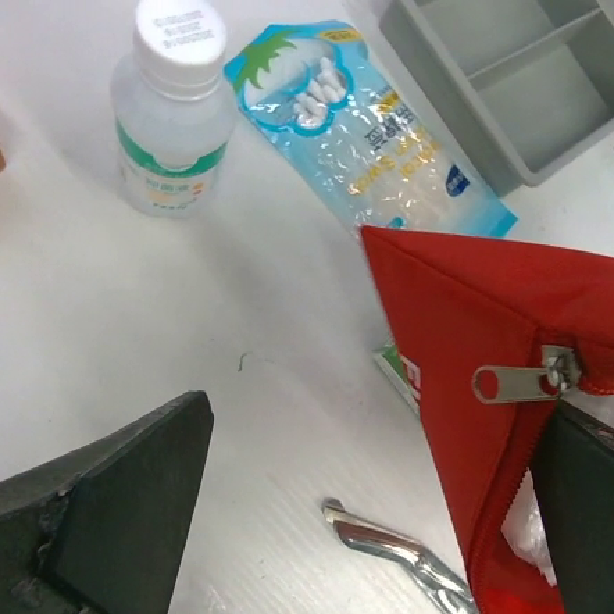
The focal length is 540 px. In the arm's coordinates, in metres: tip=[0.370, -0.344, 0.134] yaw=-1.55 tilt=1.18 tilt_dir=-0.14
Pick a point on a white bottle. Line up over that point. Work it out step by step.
White bottle: at (171, 96)
Where the gripper would land: (277, 436)
Error right in the image ≈ -0.059 m
Error up in the image ≈ 0.106 m
Image right, in the arm's axes = (cos(yaw), sin(yaw)) = (cos(-1.55), sin(-1.55)) = (0.021, -1.000)
Image up, in the arm's axes = (-sin(yaw), cos(yaw)) = (1.000, 0.021)
Move = error right × image right + error up × image up = -0.059 × (0.021, -1.000) + 0.106 × (1.000, 0.021) = (0.105, 0.061) m
New position = tip + move = (0.370, -0.344) + (0.105, 0.061) = (0.475, -0.283) m
Distance to move = √(0.105² + 0.061²) = 0.121 m
Already lined up (within 0.02 m)? 0.121 ≥ 0.02, so no
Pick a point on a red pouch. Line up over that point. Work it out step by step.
Red pouch: at (470, 304)
Where the gripper would land: (277, 436)
Error right in the image ≈ 0.014 m
Error up in the image ≈ 0.020 m
Image right, in the arm's axes = (cos(yaw), sin(yaw)) = (cos(-1.55), sin(-1.55)) = (0.021, -1.000)
Image up, in the arm's axes = (-sin(yaw), cos(yaw)) = (1.000, 0.021)
Move = error right × image right + error up × image up = 0.014 × (0.021, -1.000) + 0.020 × (1.000, 0.021) = (0.020, -0.014) m
New position = tip + move = (0.370, -0.344) + (0.020, -0.014) = (0.390, -0.358) m
Distance to move = √(0.020² + (-0.014)²) = 0.024 m
Already lined up (within 0.02 m)? 0.024 ≥ 0.02, so no
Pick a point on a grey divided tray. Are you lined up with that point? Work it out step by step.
Grey divided tray: at (528, 79)
Where the gripper would land: (277, 436)
Error right in the image ≈ 0.161 m
Error up in the image ≈ 0.242 m
Image right, in the arm's axes = (cos(yaw), sin(yaw)) = (cos(-1.55), sin(-1.55)) = (0.021, -1.000)
Image up, in the arm's axes = (-sin(yaw), cos(yaw)) = (1.000, 0.021)
Move = error right × image right + error up × image up = 0.161 × (0.021, -1.000) + 0.242 × (1.000, 0.021) = (0.245, -0.156) m
New position = tip + move = (0.370, -0.344) + (0.245, -0.156) = (0.615, -0.500) m
Distance to move = √(0.245² + (-0.156)²) = 0.290 m
Lined up (within 0.02 m)? 0.290 ≥ 0.02, so no
